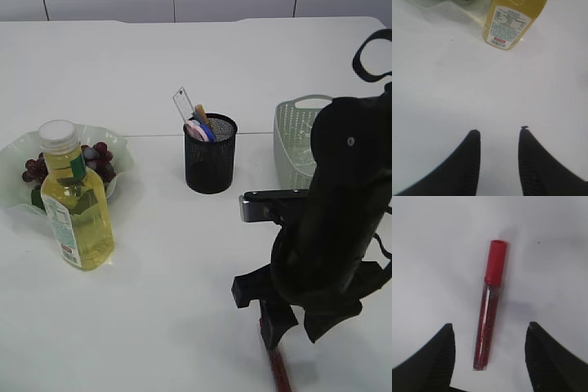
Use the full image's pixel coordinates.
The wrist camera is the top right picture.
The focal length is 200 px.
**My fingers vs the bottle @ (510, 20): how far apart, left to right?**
Right by 0.014 metres

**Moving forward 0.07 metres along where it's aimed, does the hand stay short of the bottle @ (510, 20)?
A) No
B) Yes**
B

